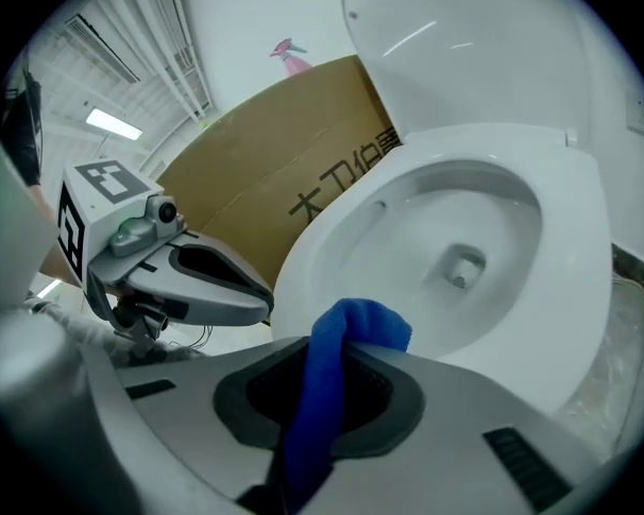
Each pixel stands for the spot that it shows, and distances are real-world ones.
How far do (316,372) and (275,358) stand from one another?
0.026 metres

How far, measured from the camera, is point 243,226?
0.283 metres

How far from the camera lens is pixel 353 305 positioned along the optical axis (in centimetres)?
10.4

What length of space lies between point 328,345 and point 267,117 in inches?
13.52

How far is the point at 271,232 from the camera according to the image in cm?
30.6

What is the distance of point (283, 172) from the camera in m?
0.275

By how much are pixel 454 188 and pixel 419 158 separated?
0.089 metres

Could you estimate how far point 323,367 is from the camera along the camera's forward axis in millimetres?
80

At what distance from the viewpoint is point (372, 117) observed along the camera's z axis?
0.946 ft

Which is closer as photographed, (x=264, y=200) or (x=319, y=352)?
(x=319, y=352)

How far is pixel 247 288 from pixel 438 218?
0.371 m

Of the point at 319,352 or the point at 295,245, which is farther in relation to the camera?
the point at 295,245

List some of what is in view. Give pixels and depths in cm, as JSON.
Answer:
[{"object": "cloth", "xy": [358, 321], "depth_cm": 9.9}]

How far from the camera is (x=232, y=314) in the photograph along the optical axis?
9.7 cm

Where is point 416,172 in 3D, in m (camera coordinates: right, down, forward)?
(0.163, -0.149, 0.237)

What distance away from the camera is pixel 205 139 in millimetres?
199

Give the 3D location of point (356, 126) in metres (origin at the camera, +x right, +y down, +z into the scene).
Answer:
(0.073, -0.282, 0.287)

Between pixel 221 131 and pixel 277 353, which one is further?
pixel 221 131
